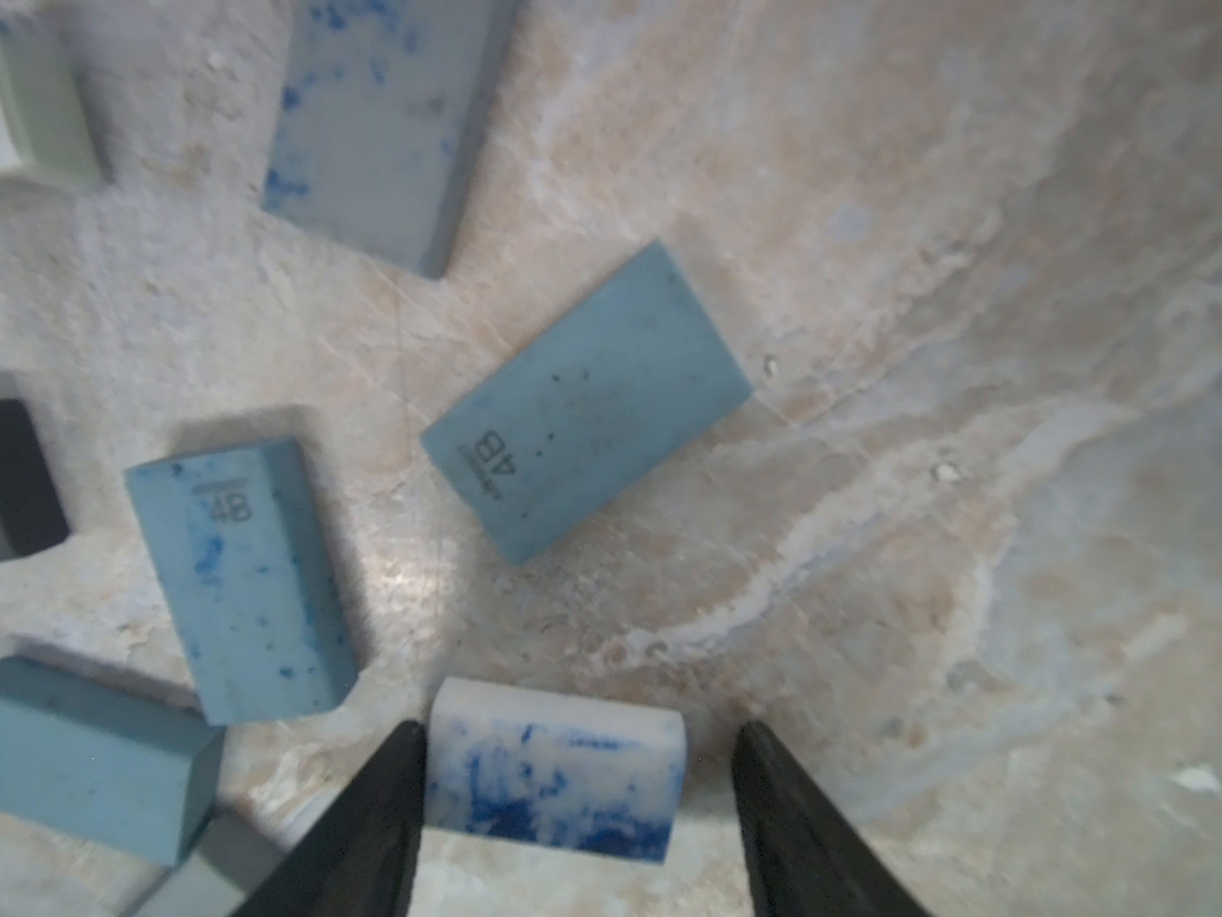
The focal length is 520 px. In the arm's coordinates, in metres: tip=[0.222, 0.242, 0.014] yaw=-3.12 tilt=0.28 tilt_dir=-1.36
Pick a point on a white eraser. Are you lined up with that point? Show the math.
White eraser: at (548, 769)
Where the gripper would land: (587, 752)
Gap right in the picture ≈ -0.007 m
Gap up in the picture ≈ 0.001 m
Picture right, in the arm's axes = (cos(yaw), sin(yaw)) = (cos(-3.12), sin(-3.12)) = (-1.000, -0.022)
Picture up, in the arm's axes = (-sin(yaw), cos(yaw)) = (0.022, -1.000)
Move = gap right × picture right + gap up × picture up = -0.007 × (-1.000, -0.022) + 0.001 × (0.022, -1.000) = (0.007, -0.001) m
Target = tip + move = (0.222, 0.242) + (0.007, -0.001) = (0.229, 0.241) m
Length of the move = √(0.007² + (-0.001)²) = 0.007 m
Lined up (within 0.02 m)? 0.007 < 0.02, so yes
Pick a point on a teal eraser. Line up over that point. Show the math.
Teal eraser: at (227, 507)
Where the gripper would land: (587, 752)
Gap right in the picture ≈ -0.057 m
Gap up in the picture ≈ 0.045 m
Picture right, in the arm's axes = (cos(yaw), sin(yaw)) = (cos(-3.12), sin(-3.12)) = (-1.000, -0.022)
Picture up, in the arm's axes = (-sin(yaw), cos(yaw)) = (0.022, -1.000)
Move = gap right × picture right + gap up × picture up = -0.057 × (-1.000, -0.022) + 0.045 × (0.022, -1.000) = (0.058, -0.044) m
Target = tip + move = (0.222, 0.242) + (0.058, -0.044) = (0.280, 0.198) m
Length of the move = √(0.058² + (-0.044)²) = 0.073 m
Lined up before moving (within 0.02 m)? 0.073 ≥ 0.02, so no
